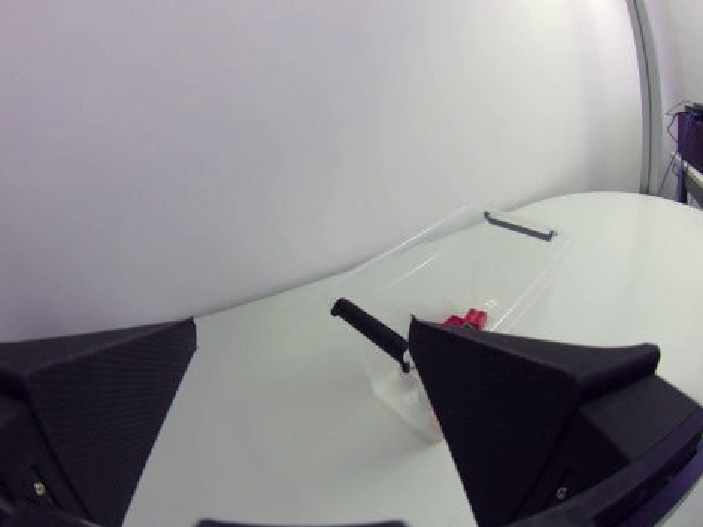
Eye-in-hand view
Distance of the point at x=360, y=471 from the lens? Reply in plain English.
The z-distance from the camera to the point at x=360, y=471 is 351mm.
depth of the point at x=63, y=75
Reply in plain English.
From where the picture was taken, the point at x=63, y=75 is about 385mm away.
What's the camera's distance to the point at x=535, y=344? Reply in plain English.
The image puts the point at x=535, y=344 at a depth of 65mm.
Next, the distance between the point at x=360, y=471 and the point at x=535, y=344. Reply in plain English.
Between the point at x=360, y=471 and the point at x=535, y=344, the distance is 367mm.
How far does the camera sit from the point at x=348, y=468? Reply in plain English.
In camera coordinates, the point at x=348, y=468 has a depth of 356mm.
